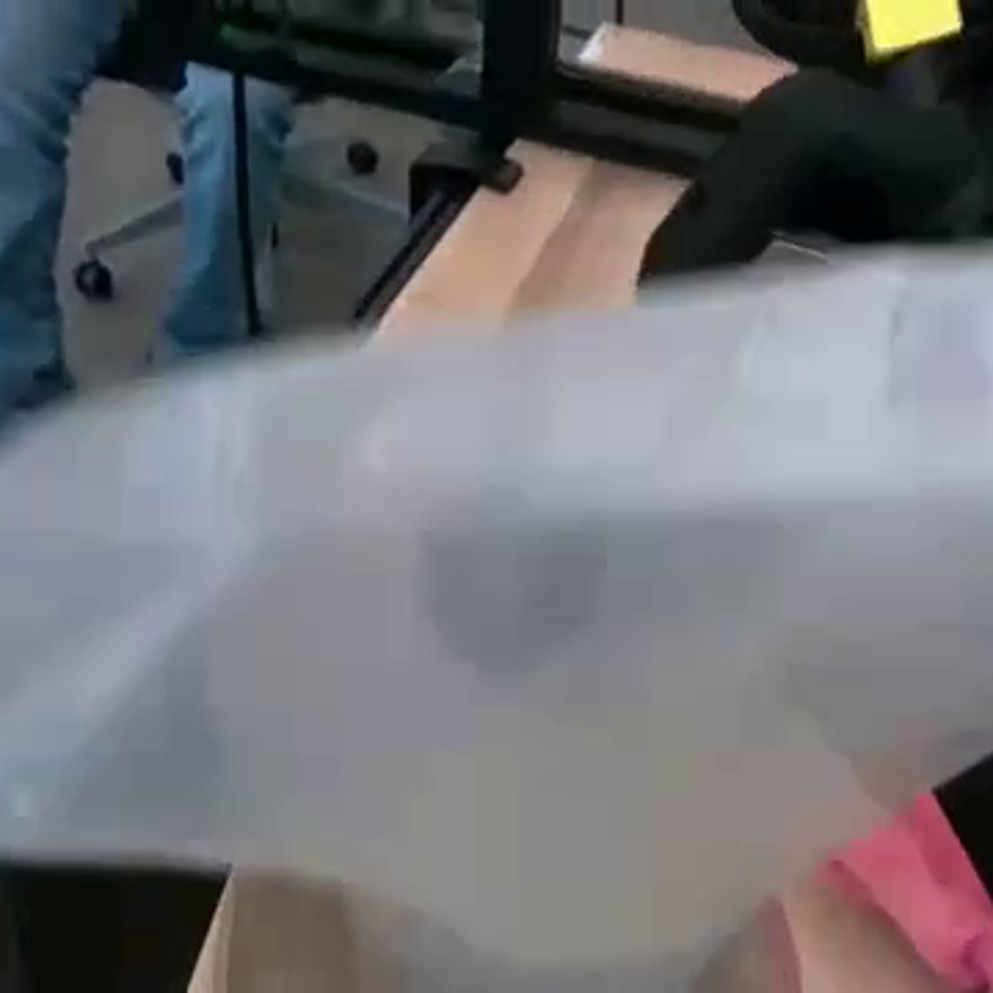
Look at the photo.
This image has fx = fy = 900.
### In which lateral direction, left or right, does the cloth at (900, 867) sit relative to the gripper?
Right.

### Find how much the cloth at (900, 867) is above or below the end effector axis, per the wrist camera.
15.0 centimeters down.

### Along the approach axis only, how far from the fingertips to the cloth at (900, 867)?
12.5 centimeters.

